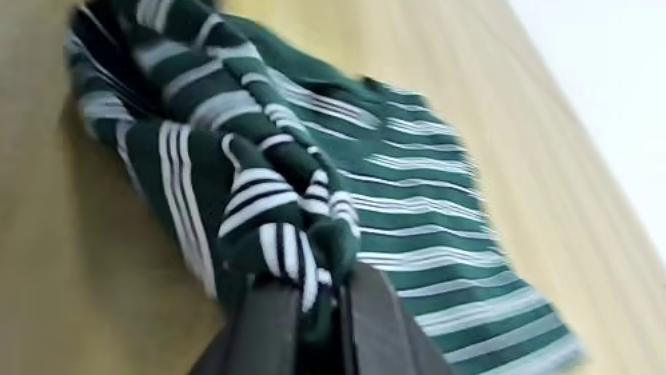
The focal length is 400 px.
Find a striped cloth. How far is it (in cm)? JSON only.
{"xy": [280, 132], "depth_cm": 13.8}
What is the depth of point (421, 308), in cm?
22.3
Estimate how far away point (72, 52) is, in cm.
18.2
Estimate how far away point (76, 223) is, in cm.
16.7
